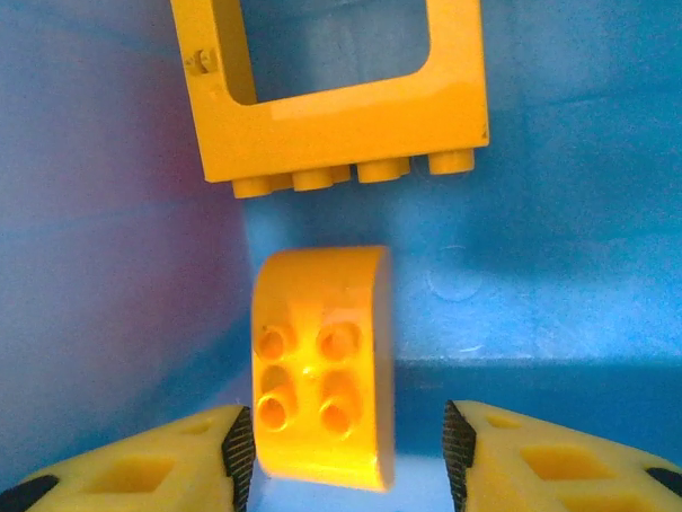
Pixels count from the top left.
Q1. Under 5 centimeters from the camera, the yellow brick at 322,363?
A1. no

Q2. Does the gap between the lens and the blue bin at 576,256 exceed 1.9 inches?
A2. yes

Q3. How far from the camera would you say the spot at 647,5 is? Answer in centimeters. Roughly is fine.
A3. 10 centimeters

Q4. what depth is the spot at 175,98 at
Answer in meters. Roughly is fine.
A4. 0.11 meters

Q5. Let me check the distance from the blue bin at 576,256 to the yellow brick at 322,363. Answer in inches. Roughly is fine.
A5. 3 inches

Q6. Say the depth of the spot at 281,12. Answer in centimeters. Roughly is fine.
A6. 12 centimeters

